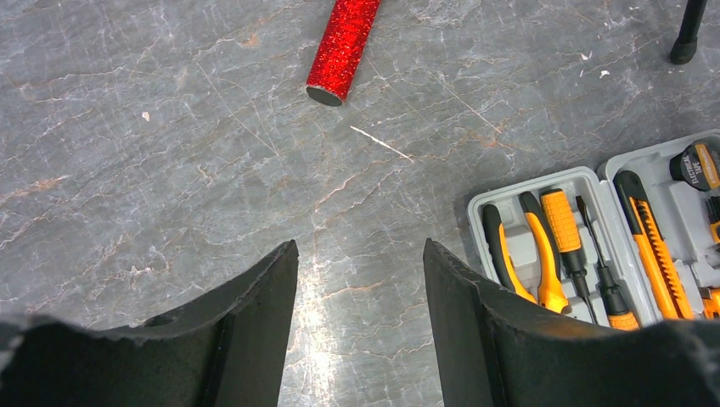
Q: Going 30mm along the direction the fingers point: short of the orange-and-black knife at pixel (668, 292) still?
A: yes
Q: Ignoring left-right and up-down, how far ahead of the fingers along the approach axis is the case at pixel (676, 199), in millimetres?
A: about 129mm
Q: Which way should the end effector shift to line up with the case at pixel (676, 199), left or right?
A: right
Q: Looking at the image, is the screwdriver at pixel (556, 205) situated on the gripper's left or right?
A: right
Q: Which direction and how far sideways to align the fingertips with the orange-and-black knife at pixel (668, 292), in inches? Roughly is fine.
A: right: 10in
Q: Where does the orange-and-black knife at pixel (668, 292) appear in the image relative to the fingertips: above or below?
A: below
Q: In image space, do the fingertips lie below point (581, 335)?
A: no
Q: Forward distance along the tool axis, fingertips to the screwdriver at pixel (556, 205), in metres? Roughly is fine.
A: about 0.12m
